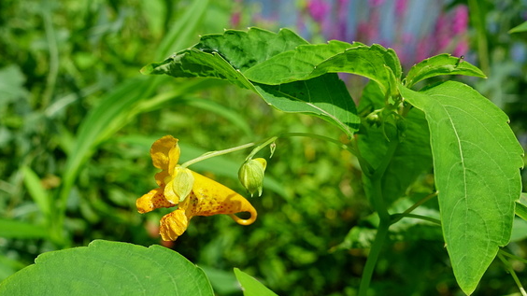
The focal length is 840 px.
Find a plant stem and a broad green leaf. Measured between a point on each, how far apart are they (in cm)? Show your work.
Plant stem: pixel (377, 241), depth ~ 20.1 cm
Broad green leaf: pixel (256, 52), depth ~ 20.1 cm
Gap across the image ~ 5.3 cm
Depth gap = 20.1 - 20.1 = 0.0 cm
Total distance = sqrt(gap across the image**2 + depth gap**2) = sqrt(5.3**2 + 0.0**2) = 5.3 cm
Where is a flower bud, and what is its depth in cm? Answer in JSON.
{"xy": [252, 175], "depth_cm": 20.6}
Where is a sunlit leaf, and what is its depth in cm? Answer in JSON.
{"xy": [472, 175], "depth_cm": 17.8}
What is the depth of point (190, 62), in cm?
19.3
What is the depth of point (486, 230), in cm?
17.6
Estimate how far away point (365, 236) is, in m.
0.247
